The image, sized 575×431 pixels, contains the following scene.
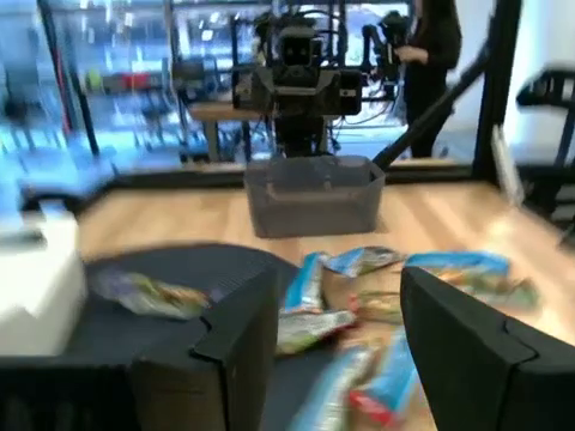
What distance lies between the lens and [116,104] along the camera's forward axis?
4.297 m

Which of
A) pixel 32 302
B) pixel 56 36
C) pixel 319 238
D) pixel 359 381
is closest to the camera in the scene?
pixel 359 381

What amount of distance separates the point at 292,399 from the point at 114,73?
4610 mm

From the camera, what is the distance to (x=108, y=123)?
14.328ft

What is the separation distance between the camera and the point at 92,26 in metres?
4.052

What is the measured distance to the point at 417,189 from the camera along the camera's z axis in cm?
72.7

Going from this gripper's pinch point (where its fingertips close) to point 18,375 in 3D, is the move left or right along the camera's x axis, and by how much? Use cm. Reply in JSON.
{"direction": "left", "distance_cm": 4.0}

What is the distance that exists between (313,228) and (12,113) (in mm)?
5035

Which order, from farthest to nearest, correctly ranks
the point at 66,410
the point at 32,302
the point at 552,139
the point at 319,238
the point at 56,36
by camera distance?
the point at 56,36 → the point at 552,139 → the point at 319,238 → the point at 32,302 → the point at 66,410

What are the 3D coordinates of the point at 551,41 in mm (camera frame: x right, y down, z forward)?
(2088, -1378, 2949)

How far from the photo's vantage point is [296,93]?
1.797ft

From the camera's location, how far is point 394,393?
0.262 m

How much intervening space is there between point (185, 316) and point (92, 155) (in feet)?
14.560

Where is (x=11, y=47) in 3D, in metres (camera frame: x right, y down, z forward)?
(-2.864, -1.748, 4.158)

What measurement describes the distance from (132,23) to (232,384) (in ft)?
15.370

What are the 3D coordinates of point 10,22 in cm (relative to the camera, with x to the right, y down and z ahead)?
(-282.1, -197.1, 408.3)

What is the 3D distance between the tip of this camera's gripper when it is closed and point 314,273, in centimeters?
30.4

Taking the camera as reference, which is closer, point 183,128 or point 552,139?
point 552,139

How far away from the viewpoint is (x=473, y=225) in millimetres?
562

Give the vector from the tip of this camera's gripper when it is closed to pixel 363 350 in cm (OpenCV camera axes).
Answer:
(4.5, 8.6, 19.4)

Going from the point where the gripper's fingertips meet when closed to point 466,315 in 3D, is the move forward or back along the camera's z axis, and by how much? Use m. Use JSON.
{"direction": "back", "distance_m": 0.036}

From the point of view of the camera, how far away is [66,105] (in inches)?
170.65

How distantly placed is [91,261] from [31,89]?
4.757 meters

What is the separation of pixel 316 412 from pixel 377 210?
1.144ft

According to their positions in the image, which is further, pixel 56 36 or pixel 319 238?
pixel 56 36

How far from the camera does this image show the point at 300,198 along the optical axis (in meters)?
0.537

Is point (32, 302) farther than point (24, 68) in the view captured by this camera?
No
